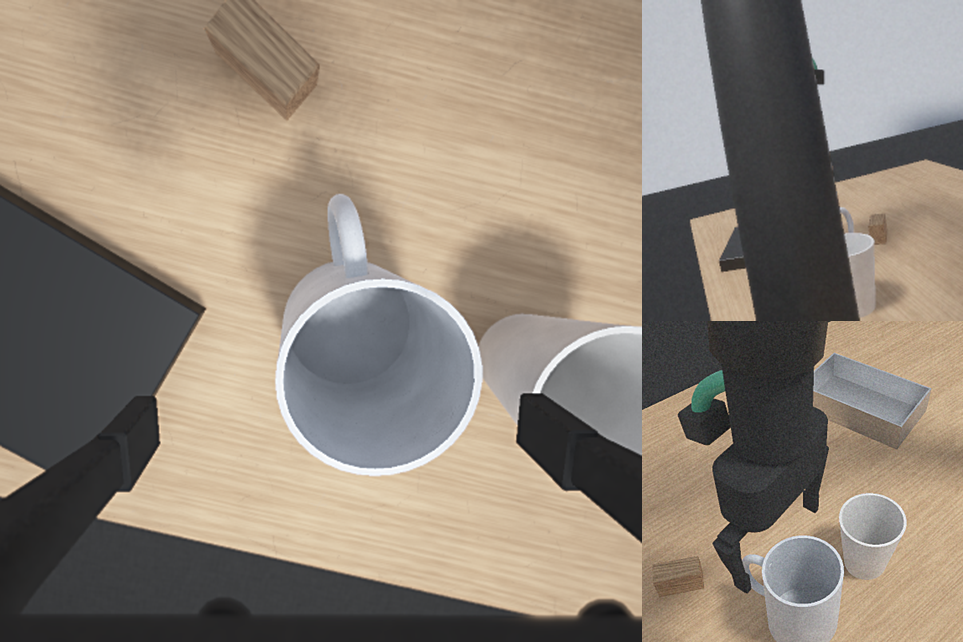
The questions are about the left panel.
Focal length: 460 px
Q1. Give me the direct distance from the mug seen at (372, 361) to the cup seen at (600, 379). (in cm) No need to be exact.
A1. about 13 cm

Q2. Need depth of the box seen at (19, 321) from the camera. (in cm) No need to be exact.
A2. about 26 cm

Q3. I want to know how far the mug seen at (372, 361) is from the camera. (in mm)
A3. about 300 mm

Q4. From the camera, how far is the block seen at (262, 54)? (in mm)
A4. about 230 mm

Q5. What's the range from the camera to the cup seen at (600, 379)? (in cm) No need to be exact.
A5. about 27 cm

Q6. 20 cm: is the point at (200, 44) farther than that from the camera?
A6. yes

